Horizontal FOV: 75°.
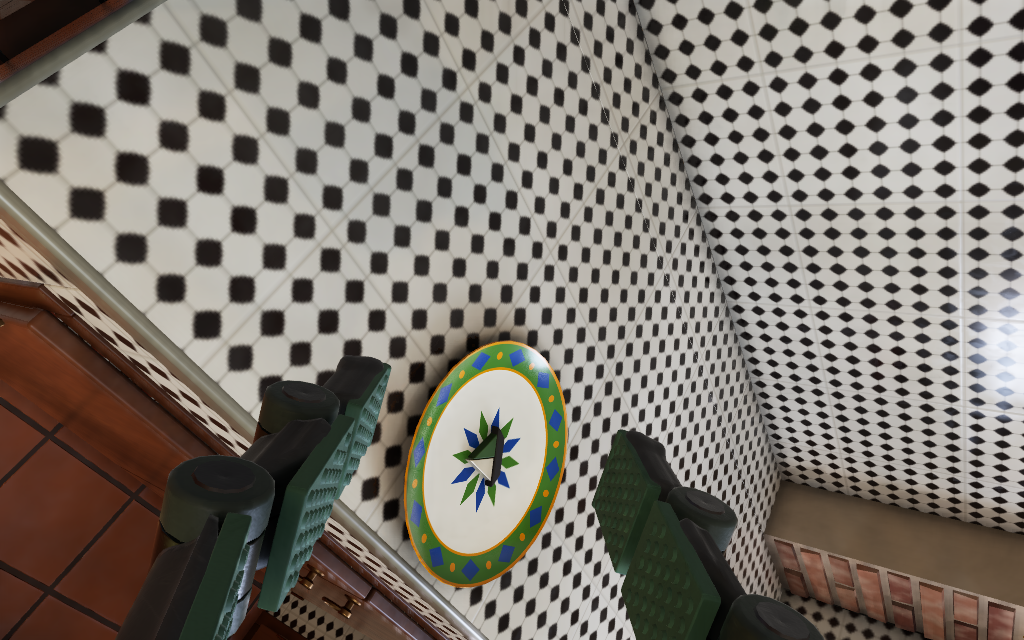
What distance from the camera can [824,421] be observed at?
48.51 inches

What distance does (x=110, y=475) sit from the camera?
1.262m

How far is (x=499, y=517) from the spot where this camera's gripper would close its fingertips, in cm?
54.0

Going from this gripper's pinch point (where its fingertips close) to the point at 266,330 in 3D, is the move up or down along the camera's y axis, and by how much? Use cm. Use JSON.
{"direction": "up", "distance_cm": 2.9}

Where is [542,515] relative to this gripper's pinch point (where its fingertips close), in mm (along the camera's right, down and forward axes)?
(38, 175, 556)

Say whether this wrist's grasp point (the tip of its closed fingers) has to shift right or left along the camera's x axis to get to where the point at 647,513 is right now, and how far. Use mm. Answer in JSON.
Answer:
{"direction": "right", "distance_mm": 36}

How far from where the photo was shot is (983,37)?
66.3 cm

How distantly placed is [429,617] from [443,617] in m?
0.117

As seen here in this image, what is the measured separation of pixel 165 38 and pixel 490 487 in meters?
0.467

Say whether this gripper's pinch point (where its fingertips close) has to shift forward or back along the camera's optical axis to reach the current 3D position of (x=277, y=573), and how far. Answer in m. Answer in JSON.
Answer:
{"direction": "back", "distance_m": 0.054}

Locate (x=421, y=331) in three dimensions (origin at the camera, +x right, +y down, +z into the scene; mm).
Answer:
(-80, 10, 588)

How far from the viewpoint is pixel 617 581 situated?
90.8cm

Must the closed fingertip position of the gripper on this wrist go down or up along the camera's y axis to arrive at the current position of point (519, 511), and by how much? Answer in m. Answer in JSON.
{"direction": "down", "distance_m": 0.165}

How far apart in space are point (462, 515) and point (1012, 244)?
0.728 meters

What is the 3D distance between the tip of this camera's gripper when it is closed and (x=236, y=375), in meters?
0.345

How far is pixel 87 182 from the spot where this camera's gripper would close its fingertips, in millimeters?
338

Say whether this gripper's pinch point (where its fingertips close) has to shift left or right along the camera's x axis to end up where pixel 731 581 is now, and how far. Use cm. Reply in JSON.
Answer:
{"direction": "right", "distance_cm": 4.6}

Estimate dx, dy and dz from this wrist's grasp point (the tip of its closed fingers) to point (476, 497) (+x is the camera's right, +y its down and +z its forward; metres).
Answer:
(-0.030, 0.136, 0.484)

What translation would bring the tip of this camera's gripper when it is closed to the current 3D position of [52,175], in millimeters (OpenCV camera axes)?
(-247, -116, 199)

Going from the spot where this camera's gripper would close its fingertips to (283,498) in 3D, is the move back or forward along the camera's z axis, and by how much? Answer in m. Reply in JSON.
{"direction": "back", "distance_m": 0.057}
